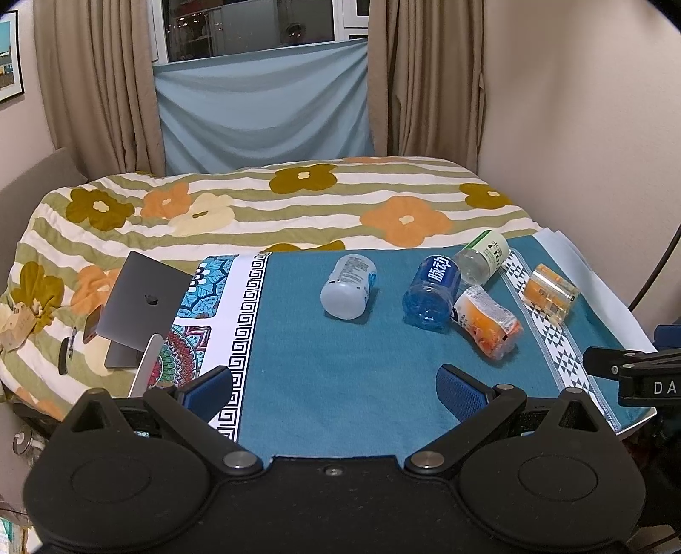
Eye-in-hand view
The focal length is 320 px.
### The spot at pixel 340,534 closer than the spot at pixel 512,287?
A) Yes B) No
A

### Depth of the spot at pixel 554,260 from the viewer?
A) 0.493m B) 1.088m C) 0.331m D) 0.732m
A

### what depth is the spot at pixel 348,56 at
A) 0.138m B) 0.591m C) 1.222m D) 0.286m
C

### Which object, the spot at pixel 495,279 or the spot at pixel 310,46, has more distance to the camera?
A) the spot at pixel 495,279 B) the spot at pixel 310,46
B

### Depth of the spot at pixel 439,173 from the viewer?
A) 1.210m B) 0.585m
A

